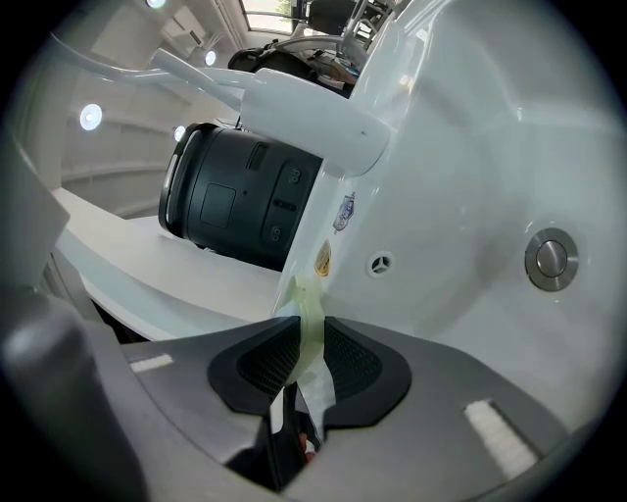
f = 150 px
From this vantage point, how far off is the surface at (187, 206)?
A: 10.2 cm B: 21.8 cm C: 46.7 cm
C: 46.7 cm
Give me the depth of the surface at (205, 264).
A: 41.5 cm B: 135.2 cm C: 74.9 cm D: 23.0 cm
A: 41.5 cm
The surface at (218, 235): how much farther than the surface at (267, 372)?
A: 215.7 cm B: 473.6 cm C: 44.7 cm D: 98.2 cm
C: 44.7 cm
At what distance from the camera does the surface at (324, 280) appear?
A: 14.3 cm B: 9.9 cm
A: 14.3 cm
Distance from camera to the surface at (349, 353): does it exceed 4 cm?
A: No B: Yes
B: Yes
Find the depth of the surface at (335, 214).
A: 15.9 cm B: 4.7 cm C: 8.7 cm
A: 15.9 cm
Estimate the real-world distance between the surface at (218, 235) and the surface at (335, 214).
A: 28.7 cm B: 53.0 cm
B: 53.0 cm
